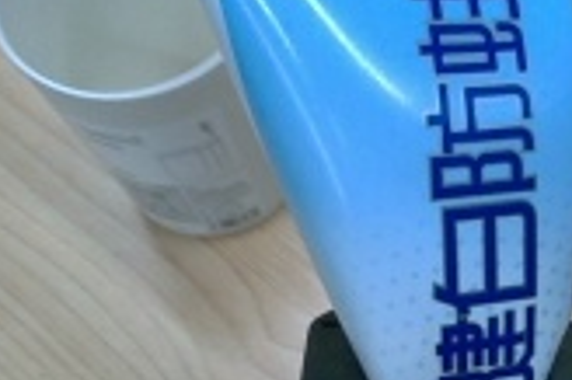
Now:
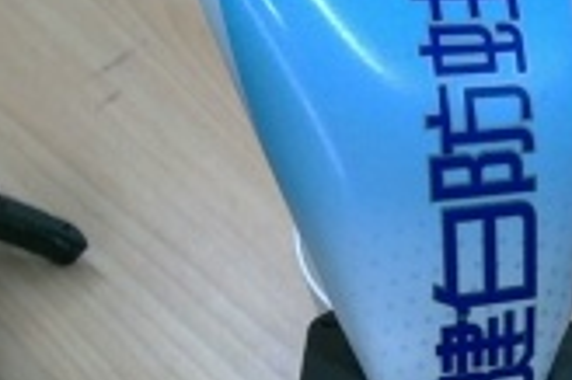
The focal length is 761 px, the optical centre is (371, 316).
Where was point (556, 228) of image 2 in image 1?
moved
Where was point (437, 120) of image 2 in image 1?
moved
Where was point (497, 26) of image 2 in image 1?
moved
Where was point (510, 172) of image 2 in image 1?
moved
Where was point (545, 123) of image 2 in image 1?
moved
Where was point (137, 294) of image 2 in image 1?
out of view
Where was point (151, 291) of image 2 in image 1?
out of view
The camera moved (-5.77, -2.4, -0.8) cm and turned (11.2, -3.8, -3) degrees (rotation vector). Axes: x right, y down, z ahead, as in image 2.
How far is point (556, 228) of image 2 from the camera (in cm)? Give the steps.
In image 1: it moved, so can't triangulate
Depth by eye: about 7.2 cm
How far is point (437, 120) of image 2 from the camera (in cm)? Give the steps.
In image 1: it moved, so can't triangulate
Depth by eye: about 6.7 cm
